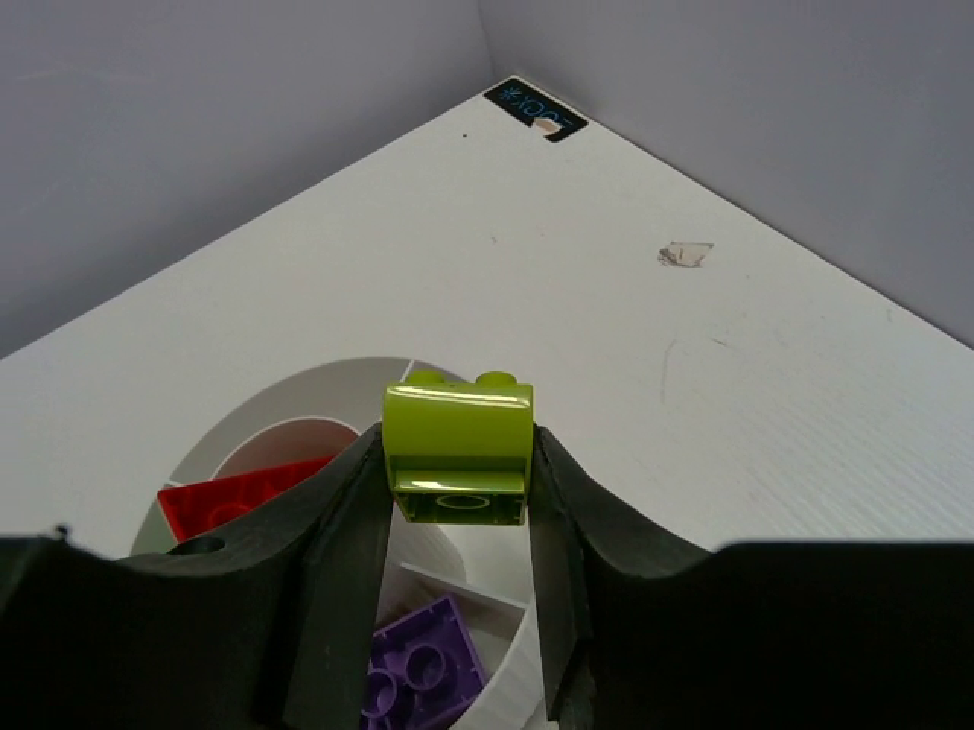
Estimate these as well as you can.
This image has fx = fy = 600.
> Would you say the lime-green block at (458, 440) is narrower than 2 inches? Write 1 for yes and 0 for no.
1
> Against the purple brick at (423, 668), is the lime-green block at (458, 440) down or up in the picture?
Up
